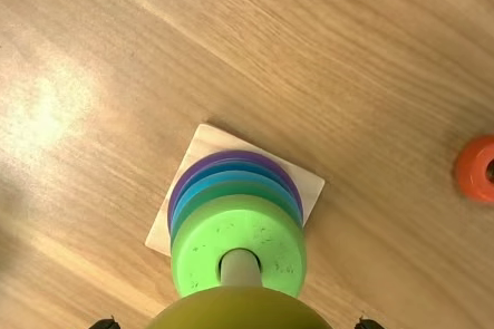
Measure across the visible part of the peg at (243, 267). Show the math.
Actual size ≈ 1.4 cm
Opposite edges: (220, 267), (260, 267)
Apparent size = 260 - 220 = 40 px
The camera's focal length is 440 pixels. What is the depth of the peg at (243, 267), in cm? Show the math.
Depth = focal length · actual size / apparent size = 440 · 1.4 / 40 = 15.4 cm
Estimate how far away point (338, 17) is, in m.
0.265
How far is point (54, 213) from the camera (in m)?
0.277
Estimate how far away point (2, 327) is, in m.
0.288
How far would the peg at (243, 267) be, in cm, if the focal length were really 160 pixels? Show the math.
Depth = focal length · actual size / apparent size = 160 · 1.4 / 40 = 5.6 cm
